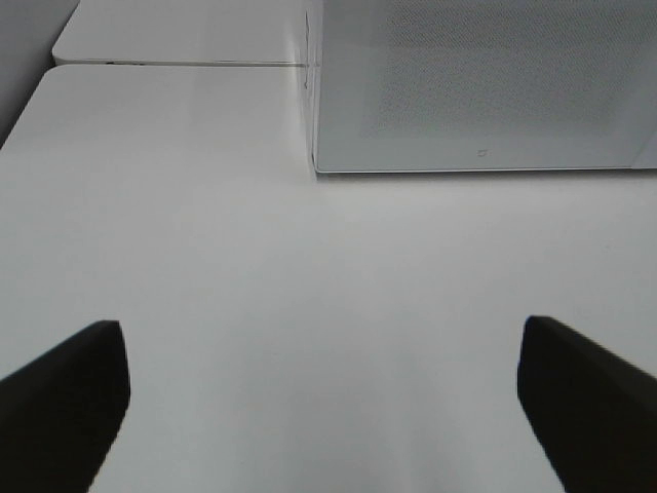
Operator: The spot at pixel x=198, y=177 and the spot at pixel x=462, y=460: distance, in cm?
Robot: 35.7
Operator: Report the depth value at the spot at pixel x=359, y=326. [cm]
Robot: 40.8
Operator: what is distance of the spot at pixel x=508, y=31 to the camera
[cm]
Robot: 40.6
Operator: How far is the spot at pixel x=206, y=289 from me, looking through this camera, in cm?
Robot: 43.0
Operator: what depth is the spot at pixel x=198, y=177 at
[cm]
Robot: 52.7
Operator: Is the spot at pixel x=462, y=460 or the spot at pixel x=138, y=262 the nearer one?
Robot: spot at pixel x=462, y=460
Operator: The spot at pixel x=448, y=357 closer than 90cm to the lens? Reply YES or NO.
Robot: YES
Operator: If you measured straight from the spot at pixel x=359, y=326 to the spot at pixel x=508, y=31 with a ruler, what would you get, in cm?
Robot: 26.3
